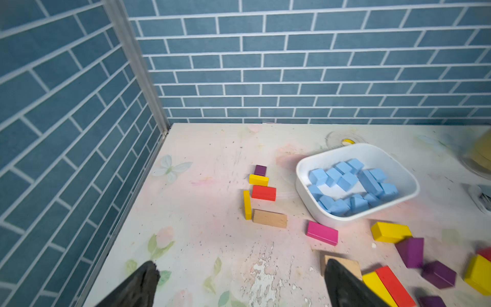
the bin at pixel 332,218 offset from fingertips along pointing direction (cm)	19.2
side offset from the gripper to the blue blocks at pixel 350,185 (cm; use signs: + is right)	26.9
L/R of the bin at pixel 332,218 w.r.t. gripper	right
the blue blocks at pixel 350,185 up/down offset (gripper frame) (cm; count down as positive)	14.4
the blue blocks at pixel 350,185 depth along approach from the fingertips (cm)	28.7
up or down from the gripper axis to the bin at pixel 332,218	down
